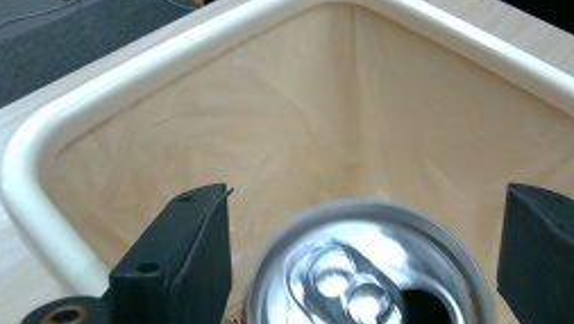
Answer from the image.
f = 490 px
Operator: Between the spot at (393,320) and the cream plastic bin at (191,39), what's closest to the camera? Answer in a sentence.
Robot: Of the spot at (393,320) and the cream plastic bin at (191,39), nearest the camera position is the spot at (393,320).
Operator: depth of the spot at (189,152)
[cm] Answer in a sentence.
Robot: From the viewpoint of this photo, the spot at (189,152) is 19.6 cm away.
Operator: farther from camera: the spot at (377,64) or the spot at (128,304)? Answer in a sentence.
Robot: Out of the spot at (377,64) and the spot at (128,304), the one further from the camera is the spot at (377,64).
Operator: Tell me the distance from the viewpoint to the spot at (44,297). [cm] Answer in a sentence.
Robot: From the lens, the spot at (44,297) is about 26.7 cm away.
Operator: How far away from the viewer does the spot at (82,288) sit in cm? Answer in a sentence.
Robot: From the viewpoint of this photo, the spot at (82,288) is 10.8 cm away.
Operator: How far do you reckon the cream plastic bin at (191,39) is from the spot at (150,94) in cm? Answer in a sentence.
Robot: The spot at (150,94) lies at a distance from the cream plastic bin at (191,39) of about 2.3 cm.
Operator: depth of the spot at (150,94)
[cm] Answer in a sentence.
Robot: The spot at (150,94) appears at a camera distance of 16.7 cm.
